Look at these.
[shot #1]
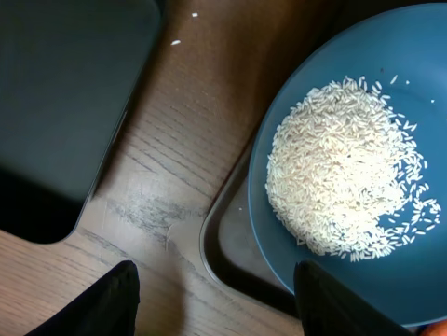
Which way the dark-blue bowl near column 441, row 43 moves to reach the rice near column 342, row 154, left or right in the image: left.
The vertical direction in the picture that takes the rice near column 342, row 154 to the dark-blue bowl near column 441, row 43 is up.
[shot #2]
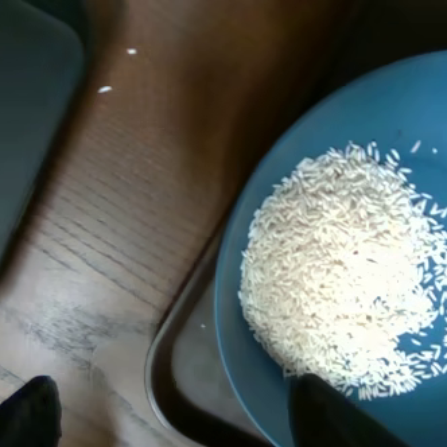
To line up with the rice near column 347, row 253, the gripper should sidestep right.
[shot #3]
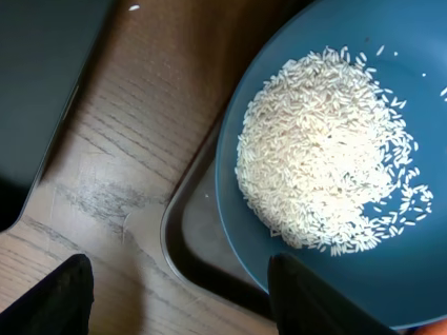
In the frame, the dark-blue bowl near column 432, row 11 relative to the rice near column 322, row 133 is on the right.
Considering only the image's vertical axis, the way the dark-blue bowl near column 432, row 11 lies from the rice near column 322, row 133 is up.
